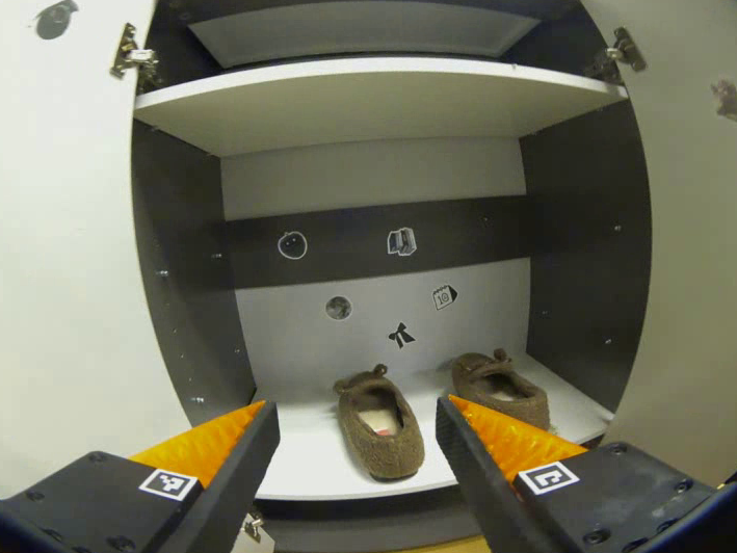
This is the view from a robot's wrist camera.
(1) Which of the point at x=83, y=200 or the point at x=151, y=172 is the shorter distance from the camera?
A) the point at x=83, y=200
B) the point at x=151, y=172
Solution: A
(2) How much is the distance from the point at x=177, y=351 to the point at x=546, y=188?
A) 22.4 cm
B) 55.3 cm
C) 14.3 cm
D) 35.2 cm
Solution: B
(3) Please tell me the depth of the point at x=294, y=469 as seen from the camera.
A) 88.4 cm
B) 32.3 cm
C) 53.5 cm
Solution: B
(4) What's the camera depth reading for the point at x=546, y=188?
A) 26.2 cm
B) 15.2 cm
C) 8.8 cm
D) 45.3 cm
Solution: D
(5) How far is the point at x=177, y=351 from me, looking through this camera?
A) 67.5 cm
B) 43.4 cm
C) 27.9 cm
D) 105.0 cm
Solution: C
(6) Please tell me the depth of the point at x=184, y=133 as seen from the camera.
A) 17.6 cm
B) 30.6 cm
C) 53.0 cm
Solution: B
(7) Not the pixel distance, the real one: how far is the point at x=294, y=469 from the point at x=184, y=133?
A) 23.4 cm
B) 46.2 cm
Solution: B
